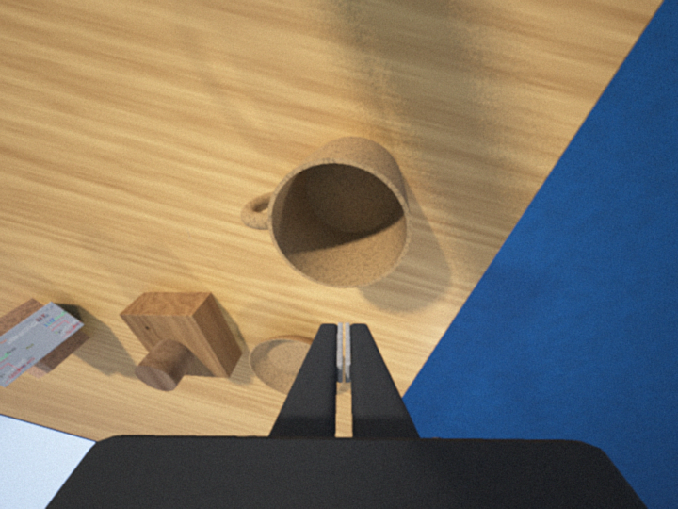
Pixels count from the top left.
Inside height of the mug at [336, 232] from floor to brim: 6.2 centimeters
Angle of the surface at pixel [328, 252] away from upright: 2 degrees
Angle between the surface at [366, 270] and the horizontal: 89 degrees
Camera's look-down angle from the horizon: 56 degrees
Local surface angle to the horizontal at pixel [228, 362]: 90 degrees
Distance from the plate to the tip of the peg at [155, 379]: 3.1 centimeters
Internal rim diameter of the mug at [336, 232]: 7.1 centimeters
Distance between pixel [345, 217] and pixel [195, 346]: 20.9 centimeters
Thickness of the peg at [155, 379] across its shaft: 4.2 centimeters
